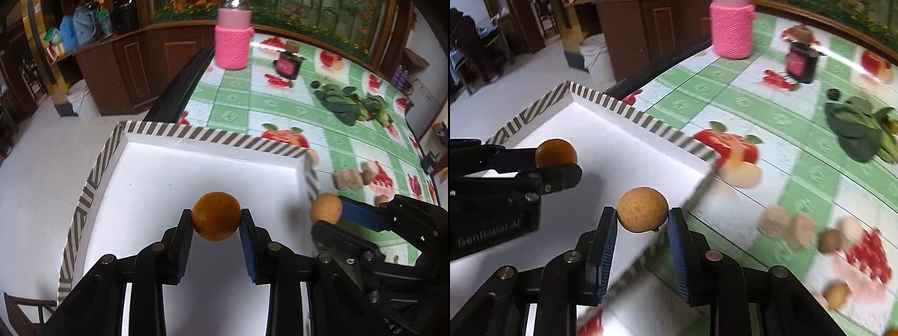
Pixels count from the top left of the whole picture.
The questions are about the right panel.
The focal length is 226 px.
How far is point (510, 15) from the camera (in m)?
2.560
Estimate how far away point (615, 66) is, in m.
1.696
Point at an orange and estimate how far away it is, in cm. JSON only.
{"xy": [556, 153], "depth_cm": 16.3}
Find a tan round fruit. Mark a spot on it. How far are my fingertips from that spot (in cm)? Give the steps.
Where the fingertips would meet: pixel (642, 218), depth ≈ 12.9 cm
Tan round fruit: pixel (642, 210), depth ≈ 11.4 cm
Ahead = object depth - fingertip depth = 11.4 - 12.9 = -1.5 cm
Right of the fingertips ≈ 0.0 cm
Down from the fingertips ≈ -0.9 cm
Distance = √(ahead² + right² + down²) = √((-1.5)² + 0.0² + (-0.9)²) = 1.7 cm
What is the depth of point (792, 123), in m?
0.239
